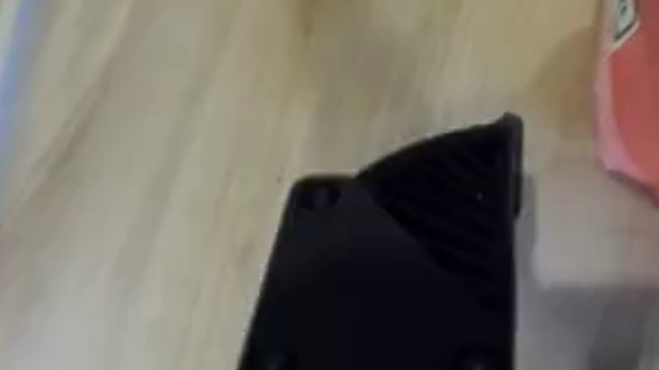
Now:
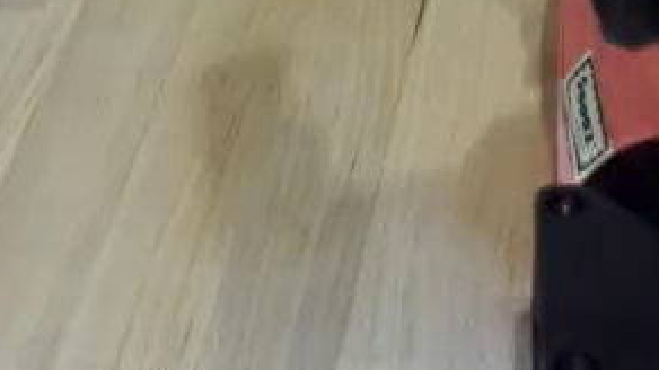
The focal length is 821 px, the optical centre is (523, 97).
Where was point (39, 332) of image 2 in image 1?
[161, 161]
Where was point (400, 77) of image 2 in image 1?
out of view
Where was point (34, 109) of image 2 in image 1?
out of view
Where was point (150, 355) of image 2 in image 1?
[251, 185]
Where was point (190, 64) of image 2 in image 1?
out of view
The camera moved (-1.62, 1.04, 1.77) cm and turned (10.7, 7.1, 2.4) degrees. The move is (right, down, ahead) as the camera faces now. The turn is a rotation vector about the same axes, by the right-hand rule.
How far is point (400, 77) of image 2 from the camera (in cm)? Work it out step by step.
Same point in image 1: out of view, so can't triangulate
Estimated depth ≈ 31.5 cm
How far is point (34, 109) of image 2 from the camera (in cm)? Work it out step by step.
Same point in image 1: out of view, so can't triangulate
Estimated depth ≈ 31.2 cm
